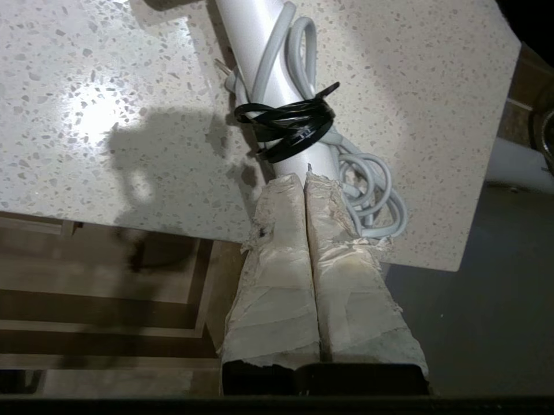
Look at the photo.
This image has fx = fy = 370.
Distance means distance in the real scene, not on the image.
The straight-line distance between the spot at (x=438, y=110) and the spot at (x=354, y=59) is 91 mm.
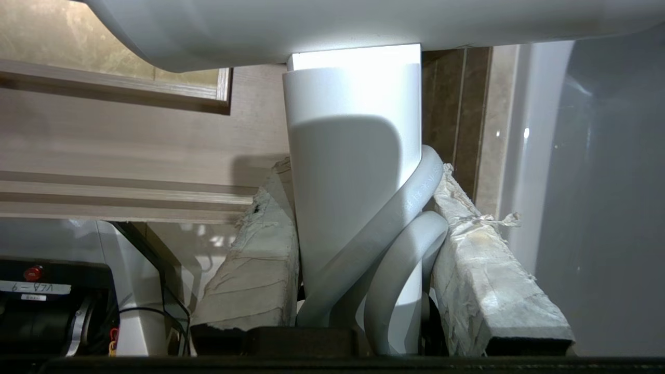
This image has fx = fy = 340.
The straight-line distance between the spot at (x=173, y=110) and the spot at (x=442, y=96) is 516 mm.
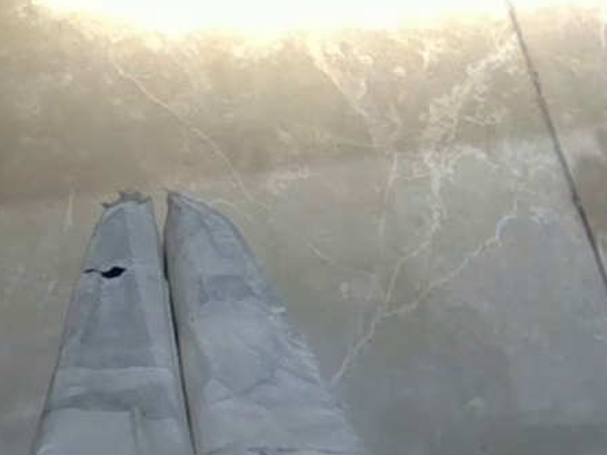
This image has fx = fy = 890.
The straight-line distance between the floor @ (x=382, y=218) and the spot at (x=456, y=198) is 69 mm.
